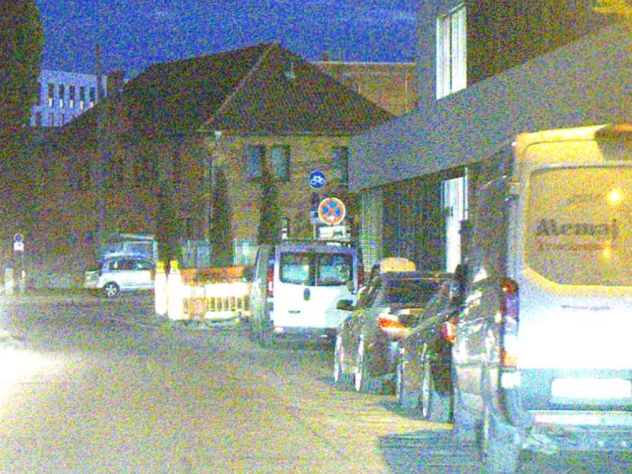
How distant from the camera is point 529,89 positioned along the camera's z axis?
55463mm

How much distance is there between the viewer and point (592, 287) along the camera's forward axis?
20.0m

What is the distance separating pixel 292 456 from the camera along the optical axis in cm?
2244

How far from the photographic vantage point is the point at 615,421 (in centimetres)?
1999

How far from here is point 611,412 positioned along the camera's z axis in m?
20.2

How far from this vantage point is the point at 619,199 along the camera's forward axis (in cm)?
2015

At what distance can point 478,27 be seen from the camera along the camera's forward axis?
210 ft

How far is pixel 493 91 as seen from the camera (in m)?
60.5
